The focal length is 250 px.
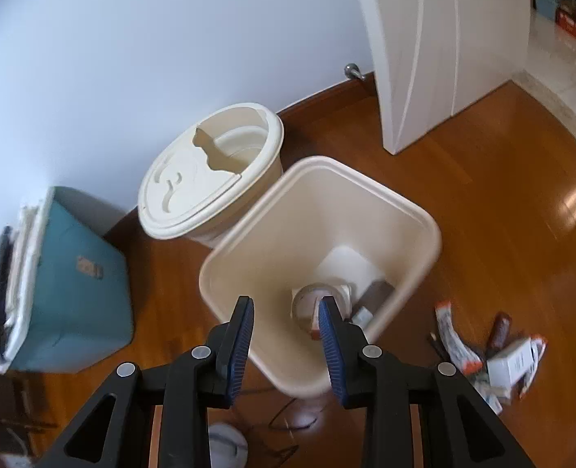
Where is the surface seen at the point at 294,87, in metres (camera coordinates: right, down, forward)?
(0.019, -0.396, 0.600)

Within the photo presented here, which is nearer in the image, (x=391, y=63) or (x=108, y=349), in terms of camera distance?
(x=391, y=63)

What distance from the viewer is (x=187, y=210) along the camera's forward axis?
1.390 feet

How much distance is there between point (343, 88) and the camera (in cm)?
63.3

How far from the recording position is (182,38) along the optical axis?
380 mm

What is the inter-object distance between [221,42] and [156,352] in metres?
0.776

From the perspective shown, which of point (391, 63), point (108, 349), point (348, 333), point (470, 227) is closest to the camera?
point (348, 333)

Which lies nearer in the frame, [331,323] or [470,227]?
[331,323]

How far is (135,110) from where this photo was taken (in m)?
0.463

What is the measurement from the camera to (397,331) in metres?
0.408

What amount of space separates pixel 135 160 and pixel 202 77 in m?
0.285

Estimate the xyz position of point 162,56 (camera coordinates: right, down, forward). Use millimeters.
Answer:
(-269, -389, 392)

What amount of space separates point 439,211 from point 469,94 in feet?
1.287

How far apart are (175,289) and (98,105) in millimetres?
510

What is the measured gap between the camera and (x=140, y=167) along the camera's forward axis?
1.947 ft

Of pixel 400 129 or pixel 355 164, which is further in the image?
pixel 355 164

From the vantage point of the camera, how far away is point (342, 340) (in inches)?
3.42

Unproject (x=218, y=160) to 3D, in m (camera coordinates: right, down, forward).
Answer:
(-0.181, -0.192, 0.622)

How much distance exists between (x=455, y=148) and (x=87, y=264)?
106.0cm

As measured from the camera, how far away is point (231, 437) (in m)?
0.387

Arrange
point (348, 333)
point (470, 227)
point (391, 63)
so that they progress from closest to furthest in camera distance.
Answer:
point (348, 333) < point (391, 63) < point (470, 227)

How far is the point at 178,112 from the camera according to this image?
1.718 feet

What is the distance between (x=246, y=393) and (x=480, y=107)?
3.314ft
